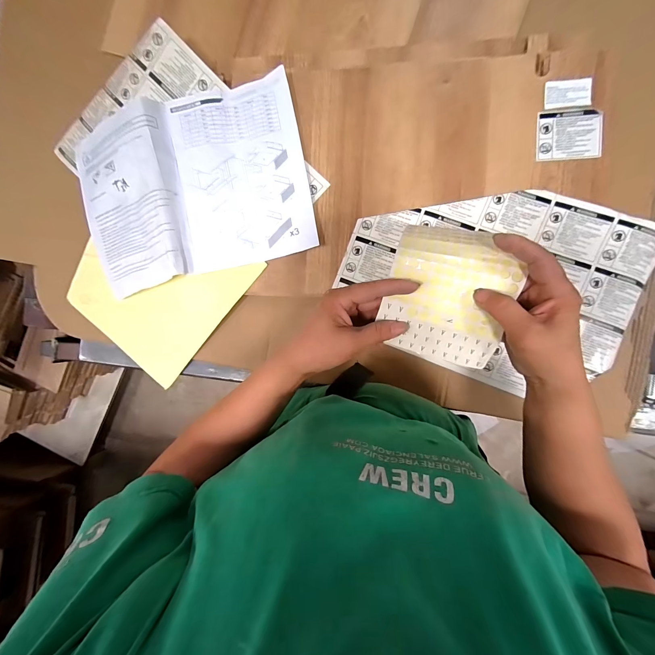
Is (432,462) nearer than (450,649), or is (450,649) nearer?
(450,649)

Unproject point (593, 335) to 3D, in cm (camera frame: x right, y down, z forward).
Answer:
(38.6, 1.1, 41.3)

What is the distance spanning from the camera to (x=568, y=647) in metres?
0.144

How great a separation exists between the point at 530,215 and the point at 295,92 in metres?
0.410

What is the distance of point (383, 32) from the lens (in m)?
0.450

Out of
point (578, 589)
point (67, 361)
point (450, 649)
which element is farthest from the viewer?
point (67, 361)

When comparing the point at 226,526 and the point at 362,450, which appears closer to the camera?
the point at 226,526

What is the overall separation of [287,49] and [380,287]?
19.03 inches

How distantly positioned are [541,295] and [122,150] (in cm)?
59.9

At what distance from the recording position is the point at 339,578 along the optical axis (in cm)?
15.2

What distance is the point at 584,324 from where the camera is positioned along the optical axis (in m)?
0.414

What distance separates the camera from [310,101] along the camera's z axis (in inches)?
17.81

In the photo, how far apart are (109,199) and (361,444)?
21.18 inches

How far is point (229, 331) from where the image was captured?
488mm

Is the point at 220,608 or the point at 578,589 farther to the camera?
the point at 578,589

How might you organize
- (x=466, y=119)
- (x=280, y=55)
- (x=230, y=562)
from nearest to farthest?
(x=230, y=562), (x=466, y=119), (x=280, y=55)

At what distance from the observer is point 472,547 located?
17.5cm

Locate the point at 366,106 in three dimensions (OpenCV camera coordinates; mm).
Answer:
(60, -341, 439)

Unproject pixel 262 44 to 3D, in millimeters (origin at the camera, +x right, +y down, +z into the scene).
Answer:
(-109, -475, 478)

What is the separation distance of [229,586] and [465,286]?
0.943 ft

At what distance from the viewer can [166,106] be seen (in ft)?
1.495

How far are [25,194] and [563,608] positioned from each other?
2.998ft

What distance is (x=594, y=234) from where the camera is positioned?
407 mm
